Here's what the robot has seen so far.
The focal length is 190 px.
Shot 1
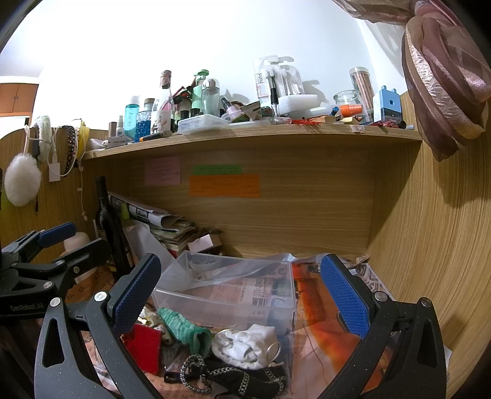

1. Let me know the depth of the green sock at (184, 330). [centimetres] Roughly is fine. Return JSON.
{"answer_cm": 22}
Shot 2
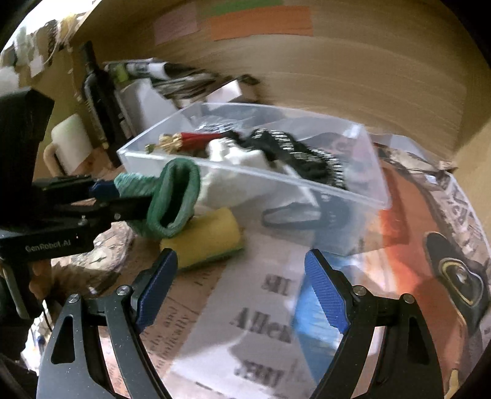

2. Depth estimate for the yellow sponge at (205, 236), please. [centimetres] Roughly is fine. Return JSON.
{"answer_cm": 14}
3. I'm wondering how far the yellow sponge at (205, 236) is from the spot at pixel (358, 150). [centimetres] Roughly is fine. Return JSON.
{"answer_cm": 21}
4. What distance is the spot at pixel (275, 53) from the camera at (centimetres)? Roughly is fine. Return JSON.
{"answer_cm": 26}
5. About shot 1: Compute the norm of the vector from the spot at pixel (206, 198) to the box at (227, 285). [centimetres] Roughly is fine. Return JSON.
{"answer_cm": 25}
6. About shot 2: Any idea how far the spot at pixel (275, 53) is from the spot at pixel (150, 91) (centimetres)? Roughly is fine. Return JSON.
{"answer_cm": 24}
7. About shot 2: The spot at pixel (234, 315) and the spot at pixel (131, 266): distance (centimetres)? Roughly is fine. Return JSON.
{"answer_cm": 11}
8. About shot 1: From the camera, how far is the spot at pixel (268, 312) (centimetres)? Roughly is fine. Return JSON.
{"answer_cm": 26}
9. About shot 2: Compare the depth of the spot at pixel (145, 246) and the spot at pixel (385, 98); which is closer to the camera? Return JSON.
{"answer": "spot at pixel (145, 246)"}
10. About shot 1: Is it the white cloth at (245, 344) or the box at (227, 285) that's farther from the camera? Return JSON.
{"answer": "box"}
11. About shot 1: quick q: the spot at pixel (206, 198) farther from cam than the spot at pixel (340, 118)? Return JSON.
{"answer": true}
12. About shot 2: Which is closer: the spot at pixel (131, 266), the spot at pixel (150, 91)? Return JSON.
{"answer": "spot at pixel (131, 266)"}
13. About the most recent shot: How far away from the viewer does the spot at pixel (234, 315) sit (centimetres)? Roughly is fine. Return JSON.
{"answer_cm": 12}
